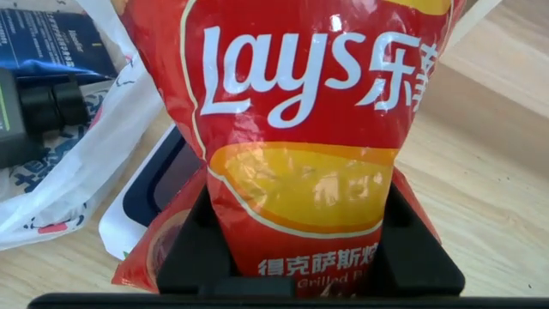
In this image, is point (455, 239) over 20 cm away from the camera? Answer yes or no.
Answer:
yes
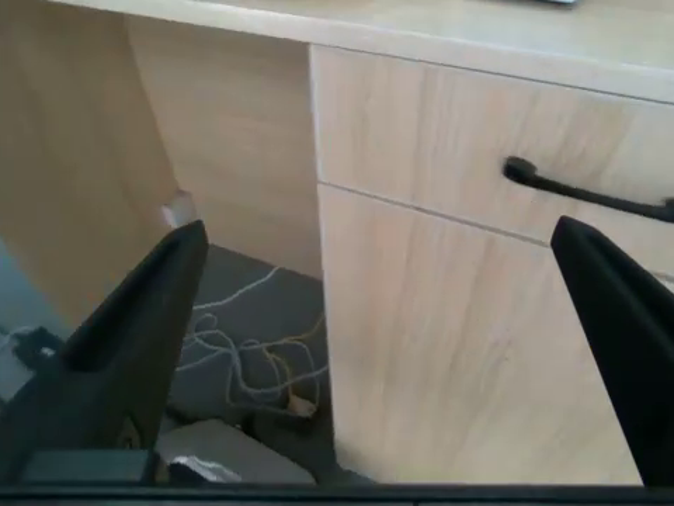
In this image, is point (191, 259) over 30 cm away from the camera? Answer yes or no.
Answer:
no
